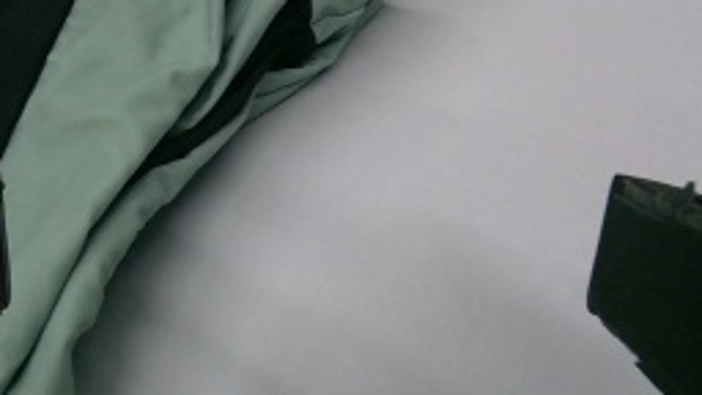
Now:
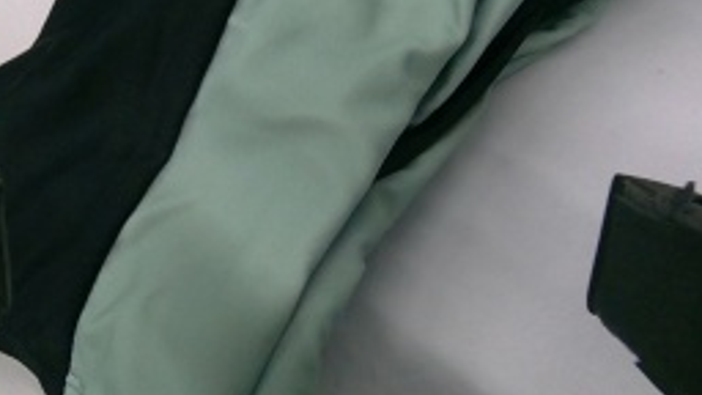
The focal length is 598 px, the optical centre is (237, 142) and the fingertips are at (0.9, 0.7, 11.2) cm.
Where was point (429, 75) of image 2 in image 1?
[190, 88]
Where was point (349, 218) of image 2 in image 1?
[127, 184]
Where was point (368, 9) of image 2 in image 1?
[150, 46]
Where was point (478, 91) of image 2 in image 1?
[237, 107]
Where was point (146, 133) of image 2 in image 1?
out of view
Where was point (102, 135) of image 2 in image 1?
out of view
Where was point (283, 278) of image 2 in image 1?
[74, 226]
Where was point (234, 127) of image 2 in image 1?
[47, 131]
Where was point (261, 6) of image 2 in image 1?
[73, 46]
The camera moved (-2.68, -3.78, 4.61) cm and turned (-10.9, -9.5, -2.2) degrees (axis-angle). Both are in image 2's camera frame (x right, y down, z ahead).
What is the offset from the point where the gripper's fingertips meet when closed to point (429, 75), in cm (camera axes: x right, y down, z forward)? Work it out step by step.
Match in image 1: (190, 88)
Lens distortion: small
Corrected for the turn = (190, 88) rotated by (10.9, 9.5, 2.2) degrees = (294, -30)
Parallax in x = 294 − 429 = -135 px
Pixels from centre = 294 − 237 = 57 px
Depth = (focal length × move right − pixels from centre × move ahead) / parallax = (598 × (-2.68) − 57 × 4.61) / (-135) = (-1602.64 − 262.77) / (-135) = -1865.41 / (-135) = 13.8 cm
Right of the camera = (x − centre x) × depth / focal length = (429 − 237) × 13.8 / 598 = 4.4 cm
Down from the camera = (y − centre y) × depth / focal length = (75 − 142) × 13.8 / 598 = -1.5 cm
From the fingertips = (right, down, depth) − fingertips = (4.4, -1.5, 13.8) − (0.9, 0.7, 11.2) = (3.5, -2.2, 2.6) cm
Is that point where the fingertips would close? no
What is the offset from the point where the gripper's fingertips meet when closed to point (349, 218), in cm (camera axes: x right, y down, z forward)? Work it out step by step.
Match in image 1: (127, 184)
Lens distortion: small
Corrected for the turn = (127, 184) rotated by (10.9, 9.5, 2.2) degrees = (228, 68)
Parallax in y = 68 − 218 = -150 px
Pixels from centre = 68 − 142 = -74 px
Depth = (focal length × move down − pixels from centre × move ahead) / parallax = (598 × (-3.78) − (-74) × 4.61) / (-150) = (-2260.44 − (-341.14)) / (-150) = -1919.3 / (-150) = 12.8 cm
Right of the camera = (x − centre x) × depth / focal length = (349 − 237) × 12.8 / 598 = 2.4 cm
Down from the camera = (y − centre y) × depth / focal length = (218 − 142) × 12.8 / 598 = 1.6 cm
From the fingertips = (right, down, depth) − fingertips = (2.4, 1.6, 12.8) − (0.9, 0.7, 11.2) = (1.5, 0.9, 1.6) cm
Is that point where the fingertips would close? maybe
